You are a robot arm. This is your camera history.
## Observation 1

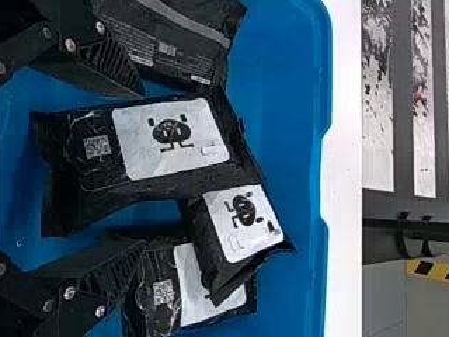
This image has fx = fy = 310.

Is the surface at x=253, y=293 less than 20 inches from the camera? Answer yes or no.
Yes.
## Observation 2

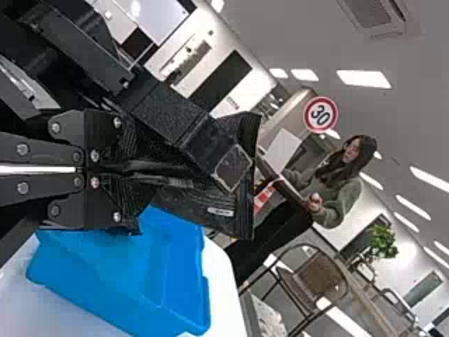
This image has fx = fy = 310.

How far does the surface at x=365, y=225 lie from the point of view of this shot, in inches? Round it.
About 252 inches.
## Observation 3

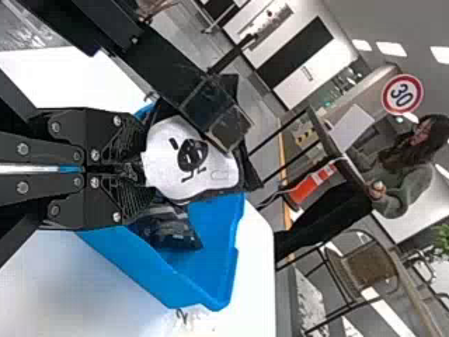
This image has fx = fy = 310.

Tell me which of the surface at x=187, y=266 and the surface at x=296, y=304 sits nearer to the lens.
The surface at x=187, y=266.
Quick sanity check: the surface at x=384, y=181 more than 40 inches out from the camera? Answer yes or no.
Yes.
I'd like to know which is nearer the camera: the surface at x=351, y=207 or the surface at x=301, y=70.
The surface at x=351, y=207.
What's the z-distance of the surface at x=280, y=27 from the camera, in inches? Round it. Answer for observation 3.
About 230 inches.
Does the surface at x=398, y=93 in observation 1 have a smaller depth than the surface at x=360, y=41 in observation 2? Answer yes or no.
Yes.
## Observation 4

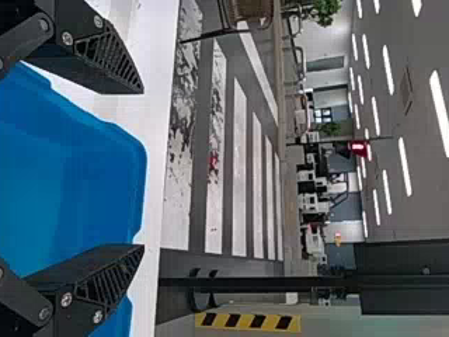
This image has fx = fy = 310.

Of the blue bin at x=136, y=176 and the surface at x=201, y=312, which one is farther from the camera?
The surface at x=201, y=312.
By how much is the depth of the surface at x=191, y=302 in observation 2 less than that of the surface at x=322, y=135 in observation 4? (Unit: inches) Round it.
230 inches.
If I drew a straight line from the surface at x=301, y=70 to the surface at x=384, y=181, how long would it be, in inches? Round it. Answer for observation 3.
About 184 inches.
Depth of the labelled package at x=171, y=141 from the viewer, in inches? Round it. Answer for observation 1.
About 8 inches.
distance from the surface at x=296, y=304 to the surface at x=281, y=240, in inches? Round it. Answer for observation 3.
About 29 inches.
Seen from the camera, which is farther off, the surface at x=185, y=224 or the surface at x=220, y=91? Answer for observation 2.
The surface at x=220, y=91.
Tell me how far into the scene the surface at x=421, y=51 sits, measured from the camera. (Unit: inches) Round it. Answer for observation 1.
About 95 inches.
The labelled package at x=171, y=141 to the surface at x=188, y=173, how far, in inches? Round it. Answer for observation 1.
About 1 inch.
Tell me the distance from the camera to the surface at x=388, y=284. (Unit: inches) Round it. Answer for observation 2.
About 238 inches.
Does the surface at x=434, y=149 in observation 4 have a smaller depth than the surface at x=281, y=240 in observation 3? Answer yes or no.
No.
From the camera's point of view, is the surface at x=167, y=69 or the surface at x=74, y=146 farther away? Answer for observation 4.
The surface at x=167, y=69.
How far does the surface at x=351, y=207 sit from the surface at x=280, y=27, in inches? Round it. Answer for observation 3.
About 203 inches.
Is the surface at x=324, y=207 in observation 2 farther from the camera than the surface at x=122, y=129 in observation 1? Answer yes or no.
Yes.
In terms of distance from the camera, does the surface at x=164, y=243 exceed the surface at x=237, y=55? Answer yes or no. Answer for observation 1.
No.
